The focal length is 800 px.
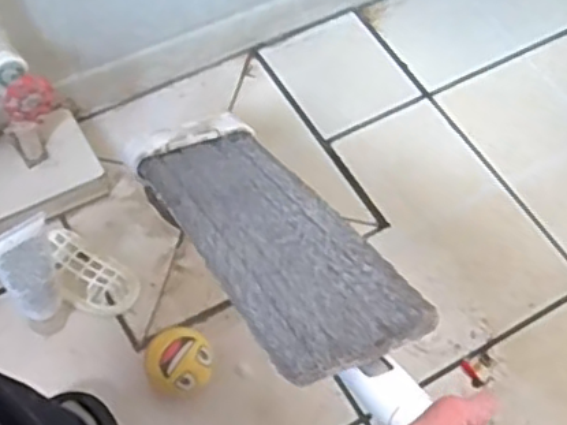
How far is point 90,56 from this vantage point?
0.873 metres

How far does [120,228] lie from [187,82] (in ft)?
0.728

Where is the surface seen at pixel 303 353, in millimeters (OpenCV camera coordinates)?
(13, 87, 494)

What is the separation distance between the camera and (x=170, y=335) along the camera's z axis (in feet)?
2.506

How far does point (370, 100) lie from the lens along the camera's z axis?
99.4 cm

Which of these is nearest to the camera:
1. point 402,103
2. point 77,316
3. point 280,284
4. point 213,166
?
point 280,284

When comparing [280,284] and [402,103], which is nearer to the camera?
[280,284]

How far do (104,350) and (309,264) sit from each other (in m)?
0.325

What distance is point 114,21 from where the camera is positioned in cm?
85.7

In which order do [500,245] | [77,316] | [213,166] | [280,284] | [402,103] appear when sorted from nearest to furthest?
1. [280,284]
2. [213,166]
3. [77,316]
4. [500,245]
5. [402,103]

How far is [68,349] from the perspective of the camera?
31.66 inches

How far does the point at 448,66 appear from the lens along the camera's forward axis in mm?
1034

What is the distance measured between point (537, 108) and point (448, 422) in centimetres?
66.0

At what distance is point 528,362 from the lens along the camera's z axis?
32.60 inches

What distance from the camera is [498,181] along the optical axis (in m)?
0.939

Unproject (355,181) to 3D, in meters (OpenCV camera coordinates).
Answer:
(0.084, -0.036, 0.931)

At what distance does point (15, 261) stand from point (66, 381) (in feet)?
0.498

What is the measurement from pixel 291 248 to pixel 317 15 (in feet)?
1.743

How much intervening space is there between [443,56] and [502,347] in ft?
1.307

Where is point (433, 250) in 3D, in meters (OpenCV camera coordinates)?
(0.166, 0.042, 0.890)

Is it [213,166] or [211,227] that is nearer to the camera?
[211,227]

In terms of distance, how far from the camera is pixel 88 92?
3.017 feet

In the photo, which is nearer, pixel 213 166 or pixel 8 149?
pixel 213 166
